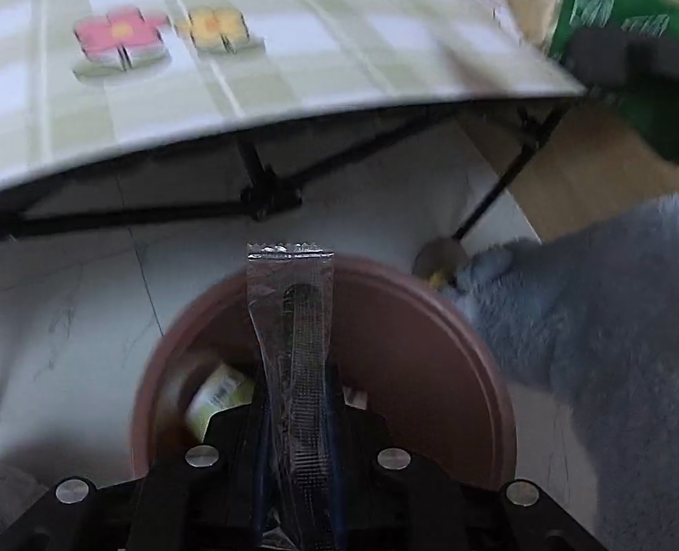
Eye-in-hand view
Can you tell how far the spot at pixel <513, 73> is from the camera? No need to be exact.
around 21 cm
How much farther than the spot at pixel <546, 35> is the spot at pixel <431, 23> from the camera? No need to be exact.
around 10 cm
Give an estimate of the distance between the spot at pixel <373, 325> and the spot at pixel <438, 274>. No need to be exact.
around 24 cm
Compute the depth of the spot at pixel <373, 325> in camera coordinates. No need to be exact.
around 35 cm
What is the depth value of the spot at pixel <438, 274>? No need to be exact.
around 56 cm
